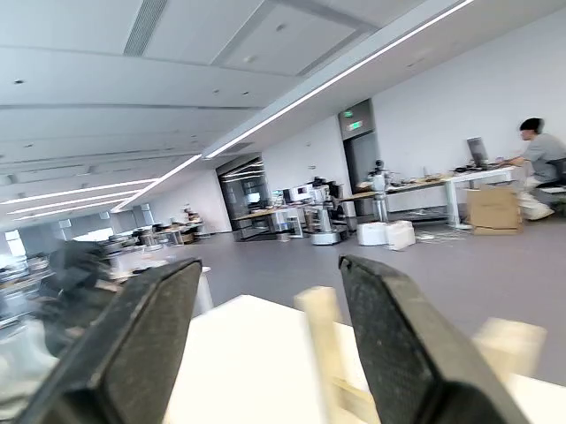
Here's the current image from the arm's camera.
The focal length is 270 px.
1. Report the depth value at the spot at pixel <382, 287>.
Approximately 6.9 cm.
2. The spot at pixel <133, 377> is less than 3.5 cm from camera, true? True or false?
False.
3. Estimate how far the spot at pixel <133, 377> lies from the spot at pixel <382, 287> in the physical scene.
Roughly 6.1 cm in a straight line.
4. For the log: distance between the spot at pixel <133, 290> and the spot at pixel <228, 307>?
They're about 83.5 cm apart.
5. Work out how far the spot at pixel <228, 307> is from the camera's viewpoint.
Close to 86.2 cm.
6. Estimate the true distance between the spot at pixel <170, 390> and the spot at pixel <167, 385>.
Approximately 0.3 cm.
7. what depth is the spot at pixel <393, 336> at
I'd estimate 6.3 cm.
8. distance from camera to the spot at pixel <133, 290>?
I'd say 6.9 cm.
